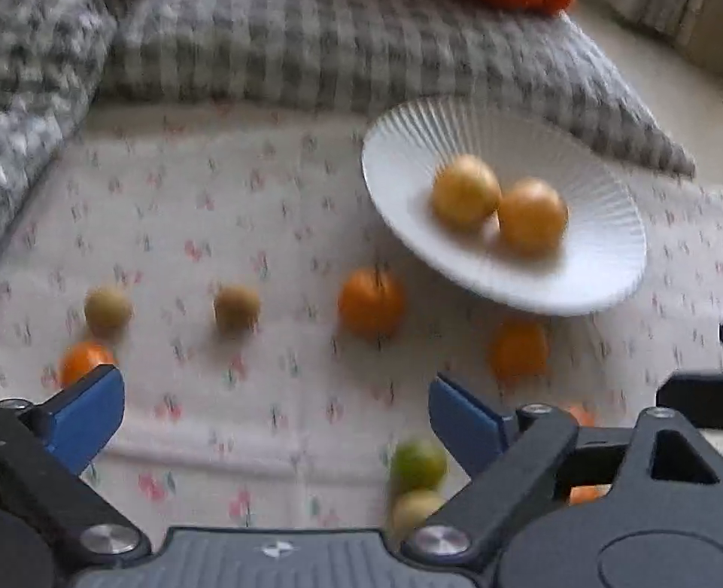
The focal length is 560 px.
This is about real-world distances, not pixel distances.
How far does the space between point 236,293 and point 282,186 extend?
0.123 meters

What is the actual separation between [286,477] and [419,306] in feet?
0.456

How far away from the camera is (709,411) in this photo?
0.163 meters

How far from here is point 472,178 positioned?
369 millimetres

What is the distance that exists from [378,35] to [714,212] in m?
0.397

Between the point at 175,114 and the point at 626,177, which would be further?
the point at 626,177

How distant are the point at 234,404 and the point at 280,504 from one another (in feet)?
0.193

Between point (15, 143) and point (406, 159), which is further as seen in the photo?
point (406, 159)

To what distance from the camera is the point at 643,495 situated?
0.229ft

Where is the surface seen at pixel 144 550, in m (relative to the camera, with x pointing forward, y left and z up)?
(0.060, 0.025, -0.032)

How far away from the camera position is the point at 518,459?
8.5 centimetres

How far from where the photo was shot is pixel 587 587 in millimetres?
54

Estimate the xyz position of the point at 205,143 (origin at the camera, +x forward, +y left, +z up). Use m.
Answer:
(0.406, 0.118, 0.115)

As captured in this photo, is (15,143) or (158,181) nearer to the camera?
(15,143)

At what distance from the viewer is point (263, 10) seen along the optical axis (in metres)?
0.437

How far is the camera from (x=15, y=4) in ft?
1.217

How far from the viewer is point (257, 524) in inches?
9.60

